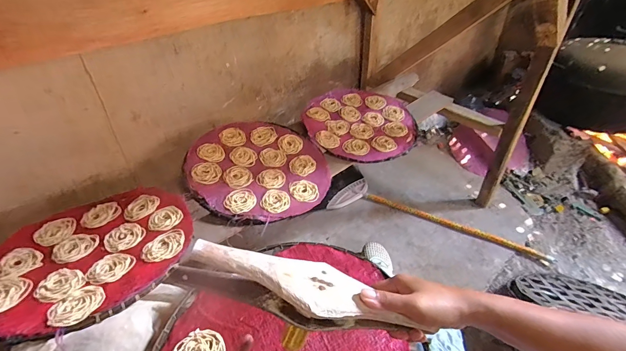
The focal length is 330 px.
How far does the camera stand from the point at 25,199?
868 millimetres

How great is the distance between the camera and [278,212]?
760 mm

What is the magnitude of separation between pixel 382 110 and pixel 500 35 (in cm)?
122.3

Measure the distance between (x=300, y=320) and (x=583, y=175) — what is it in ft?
4.756

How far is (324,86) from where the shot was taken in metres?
1.302

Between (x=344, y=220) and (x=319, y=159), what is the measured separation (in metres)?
0.381

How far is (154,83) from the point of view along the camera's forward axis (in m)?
0.929

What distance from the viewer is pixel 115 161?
3.133 feet

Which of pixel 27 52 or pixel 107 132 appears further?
pixel 107 132

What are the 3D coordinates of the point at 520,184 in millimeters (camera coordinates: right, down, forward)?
(858, 35, 1319)

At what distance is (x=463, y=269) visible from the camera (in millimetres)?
1018

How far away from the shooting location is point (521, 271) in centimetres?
100.4

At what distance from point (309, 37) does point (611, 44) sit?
1.180 meters

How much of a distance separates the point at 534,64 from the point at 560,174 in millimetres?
682

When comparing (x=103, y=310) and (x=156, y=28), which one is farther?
(x=156, y=28)

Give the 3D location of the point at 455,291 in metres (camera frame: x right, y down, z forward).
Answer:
(0.162, 0.132, 0.363)

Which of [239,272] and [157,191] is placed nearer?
[239,272]

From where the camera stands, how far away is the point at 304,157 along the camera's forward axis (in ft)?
2.904

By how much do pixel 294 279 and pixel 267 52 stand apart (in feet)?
2.936

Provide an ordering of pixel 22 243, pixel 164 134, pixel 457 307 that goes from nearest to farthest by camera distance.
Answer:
pixel 457 307 < pixel 22 243 < pixel 164 134

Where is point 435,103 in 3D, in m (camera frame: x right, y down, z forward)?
(0.441, -0.257, 1.160)

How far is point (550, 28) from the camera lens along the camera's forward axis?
0.749 meters

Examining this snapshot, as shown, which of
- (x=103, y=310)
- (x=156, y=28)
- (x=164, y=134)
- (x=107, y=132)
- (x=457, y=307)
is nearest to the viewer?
(x=457, y=307)
